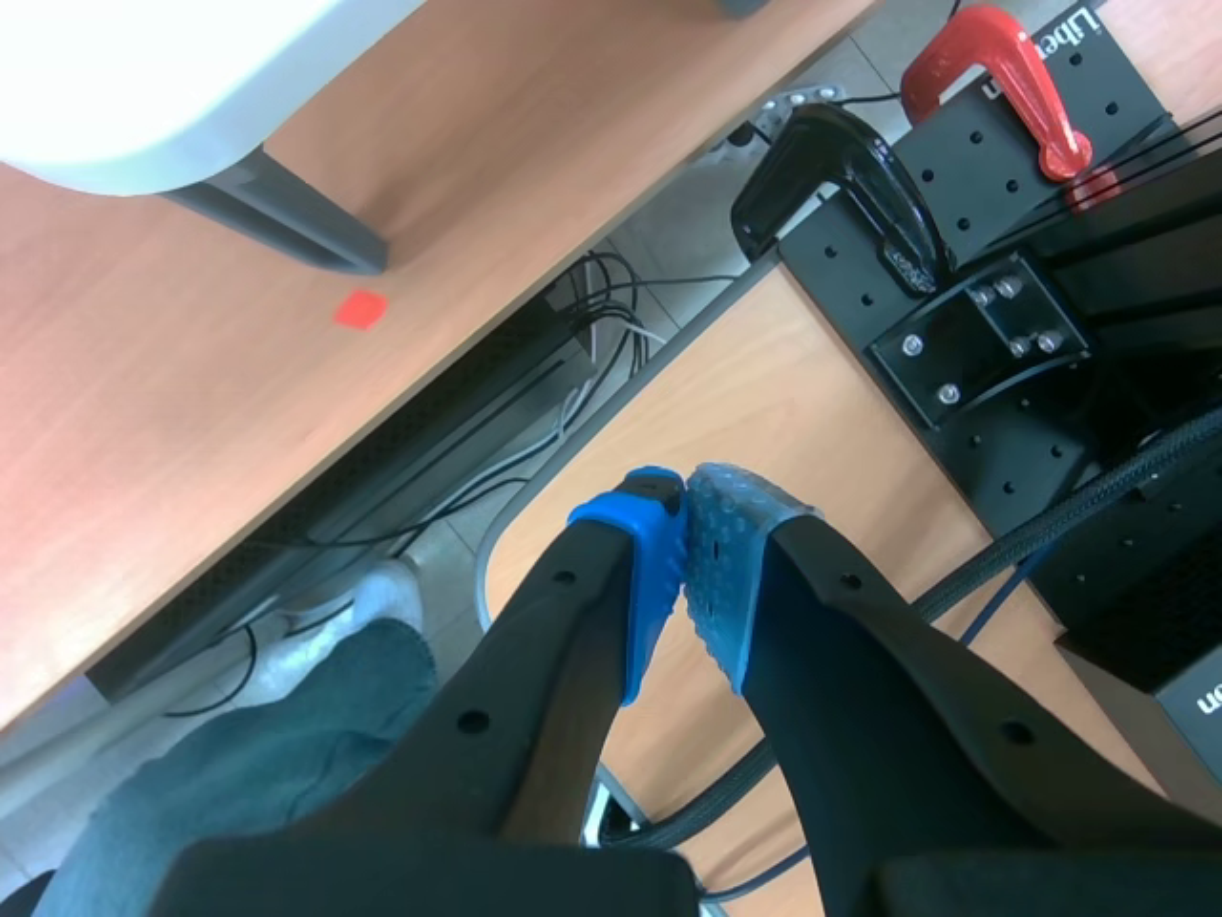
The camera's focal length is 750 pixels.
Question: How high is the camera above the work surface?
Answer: about 410 mm

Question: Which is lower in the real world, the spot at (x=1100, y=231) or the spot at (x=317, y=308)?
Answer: the spot at (x=317, y=308)

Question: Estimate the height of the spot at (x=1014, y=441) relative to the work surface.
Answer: about 36 mm

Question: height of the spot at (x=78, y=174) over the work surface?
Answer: about 219 mm

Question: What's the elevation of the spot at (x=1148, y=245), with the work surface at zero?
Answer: about 152 mm

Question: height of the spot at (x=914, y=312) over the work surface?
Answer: about 42 mm

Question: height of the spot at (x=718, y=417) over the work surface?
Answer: about 22 mm

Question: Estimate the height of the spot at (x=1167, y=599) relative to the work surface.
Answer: about 63 mm

